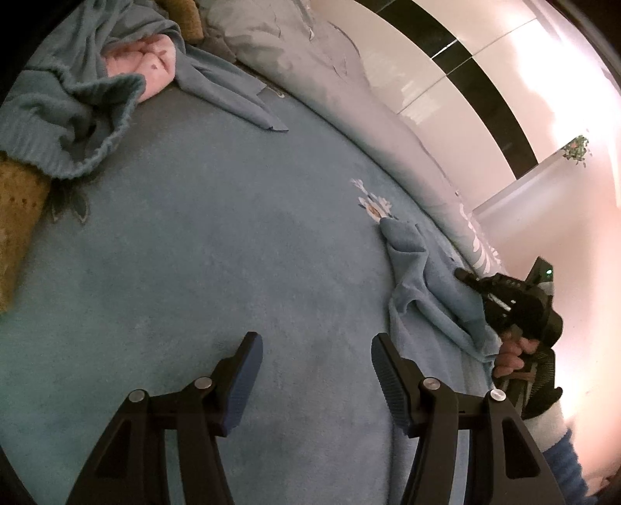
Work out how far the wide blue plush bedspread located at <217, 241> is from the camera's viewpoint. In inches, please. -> 5.5
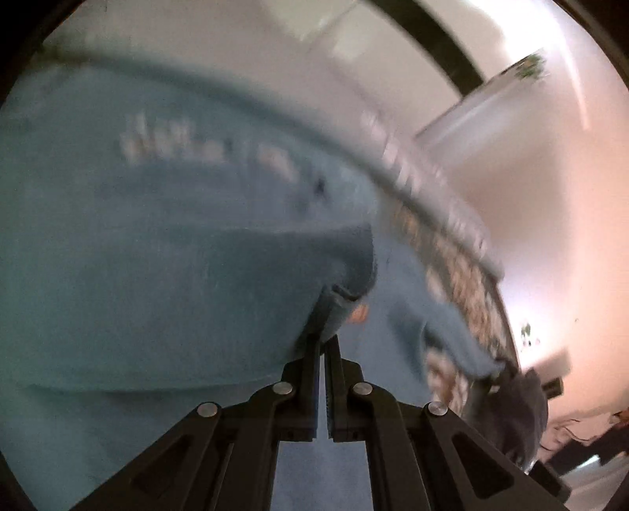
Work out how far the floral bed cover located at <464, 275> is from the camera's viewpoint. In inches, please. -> 21.9
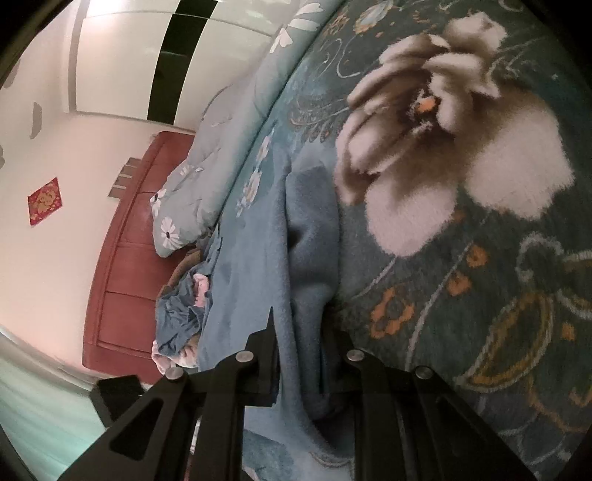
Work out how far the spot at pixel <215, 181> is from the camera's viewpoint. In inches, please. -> 27.4
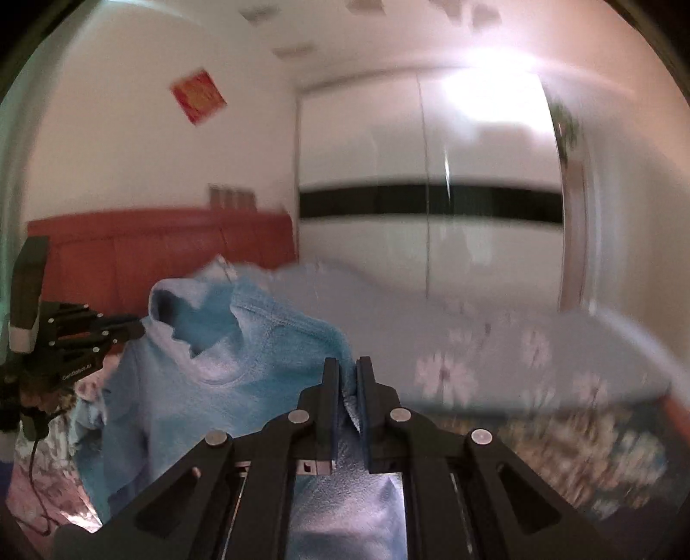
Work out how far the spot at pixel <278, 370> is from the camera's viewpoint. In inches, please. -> 5.6
